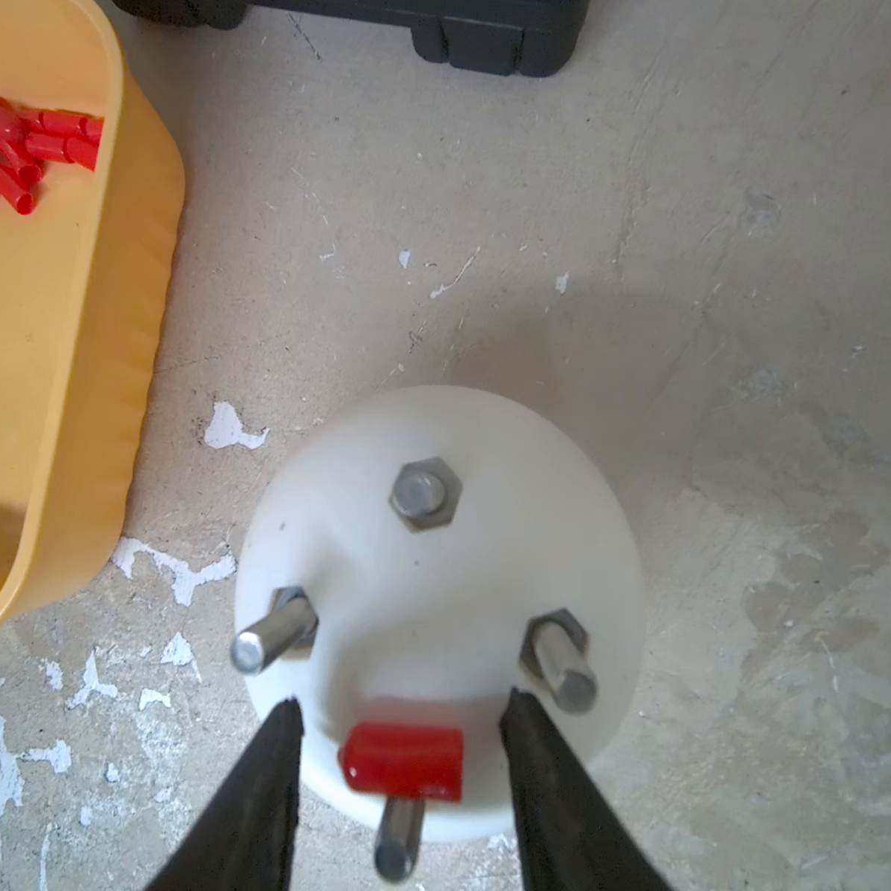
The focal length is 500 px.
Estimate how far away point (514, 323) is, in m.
0.222
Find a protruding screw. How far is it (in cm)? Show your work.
Location: (289, 623)
Opposite edges: (233, 663), (309, 604)
Span in the image = sqrt((309 - 233)**2 + (663 - 604)**2) = 96 px
Physical span ~ 1.9 cm
Depth = focal length * physical span / span in the image = 500 * 1.9 / 96 = 9.9 cm
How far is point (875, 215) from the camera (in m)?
0.207
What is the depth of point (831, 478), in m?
0.200
